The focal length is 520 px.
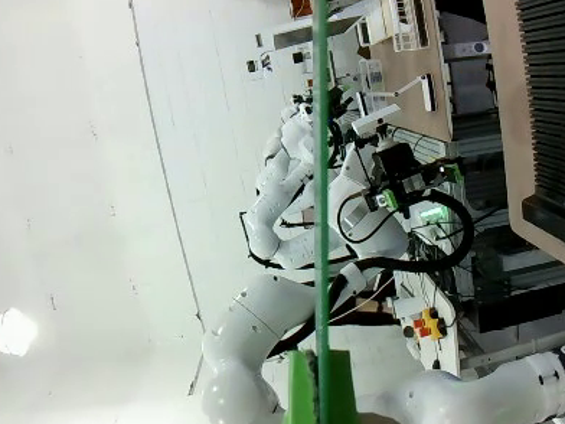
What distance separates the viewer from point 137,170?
481.6cm

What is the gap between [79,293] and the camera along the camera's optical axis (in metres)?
5.144

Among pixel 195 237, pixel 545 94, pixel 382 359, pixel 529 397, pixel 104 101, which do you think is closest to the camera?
pixel 545 94

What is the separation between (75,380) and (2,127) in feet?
8.890

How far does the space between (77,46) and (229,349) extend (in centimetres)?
445.7

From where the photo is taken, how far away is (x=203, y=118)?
15.423ft

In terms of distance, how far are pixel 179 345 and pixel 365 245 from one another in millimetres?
4851

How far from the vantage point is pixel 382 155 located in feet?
2.518

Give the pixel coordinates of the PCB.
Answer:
[317,201]

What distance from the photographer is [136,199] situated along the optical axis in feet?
16.056

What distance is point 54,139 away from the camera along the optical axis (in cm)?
468.0

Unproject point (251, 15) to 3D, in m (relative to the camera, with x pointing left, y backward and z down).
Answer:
(0.287, -4.440, -1.769)

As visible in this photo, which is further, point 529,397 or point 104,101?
point 104,101

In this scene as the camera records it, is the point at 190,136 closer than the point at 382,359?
No

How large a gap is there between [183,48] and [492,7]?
4.107m

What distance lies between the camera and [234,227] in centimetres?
502.9

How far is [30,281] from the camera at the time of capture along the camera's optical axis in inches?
200.11

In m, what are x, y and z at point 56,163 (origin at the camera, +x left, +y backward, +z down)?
(2.206, -4.749, -0.490)
